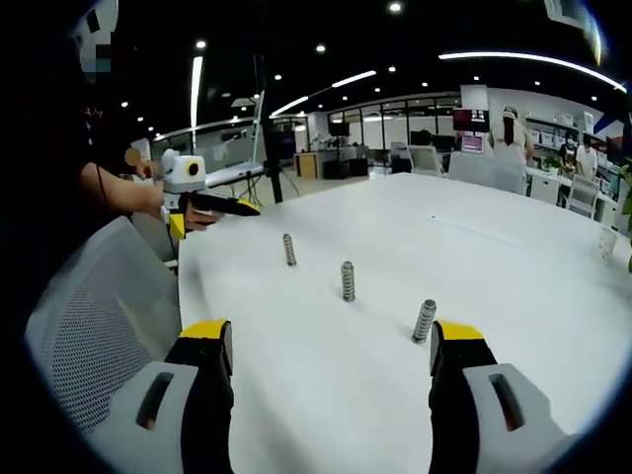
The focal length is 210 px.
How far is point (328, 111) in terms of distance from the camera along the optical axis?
5645 mm

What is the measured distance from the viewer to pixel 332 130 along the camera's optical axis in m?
4.796

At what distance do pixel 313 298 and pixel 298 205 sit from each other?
479mm

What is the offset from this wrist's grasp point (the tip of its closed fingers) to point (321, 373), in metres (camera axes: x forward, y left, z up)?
(0.045, 0.008, -0.076)

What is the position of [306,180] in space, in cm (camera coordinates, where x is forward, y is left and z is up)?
(546.2, 49.8, 140.4)

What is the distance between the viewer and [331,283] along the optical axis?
0.307m

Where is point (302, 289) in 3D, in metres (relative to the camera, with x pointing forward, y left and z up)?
(0.299, 0.033, -0.084)

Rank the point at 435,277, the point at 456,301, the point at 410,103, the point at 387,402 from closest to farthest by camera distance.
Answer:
the point at 387,402 → the point at 456,301 → the point at 435,277 → the point at 410,103

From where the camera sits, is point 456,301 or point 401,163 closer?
point 456,301

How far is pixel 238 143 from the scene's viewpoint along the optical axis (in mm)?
5064

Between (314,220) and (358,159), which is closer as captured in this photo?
(314,220)

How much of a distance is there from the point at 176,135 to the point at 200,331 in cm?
652.6

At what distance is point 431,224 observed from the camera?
0.465m

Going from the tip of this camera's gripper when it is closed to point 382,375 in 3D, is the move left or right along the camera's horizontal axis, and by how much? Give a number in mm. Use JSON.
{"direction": "right", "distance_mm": 50}

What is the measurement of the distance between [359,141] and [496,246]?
6.226 meters

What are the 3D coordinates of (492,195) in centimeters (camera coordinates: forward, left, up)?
(68.8, -72.8, 16.4)

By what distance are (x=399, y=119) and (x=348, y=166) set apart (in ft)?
7.256

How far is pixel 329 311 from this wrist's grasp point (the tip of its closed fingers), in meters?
0.133

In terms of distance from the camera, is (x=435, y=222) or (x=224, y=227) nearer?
(x=435, y=222)

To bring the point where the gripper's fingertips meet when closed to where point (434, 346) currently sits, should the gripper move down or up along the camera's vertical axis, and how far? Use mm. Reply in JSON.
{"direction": "down", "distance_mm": 20}

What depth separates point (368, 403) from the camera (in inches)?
5.28

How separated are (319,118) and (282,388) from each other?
6629 millimetres

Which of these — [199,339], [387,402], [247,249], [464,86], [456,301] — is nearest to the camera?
[199,339]

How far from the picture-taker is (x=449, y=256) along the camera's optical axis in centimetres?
33.1

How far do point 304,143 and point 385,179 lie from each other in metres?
5.444

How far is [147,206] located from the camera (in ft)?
0.939

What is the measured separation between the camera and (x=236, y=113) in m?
4.967
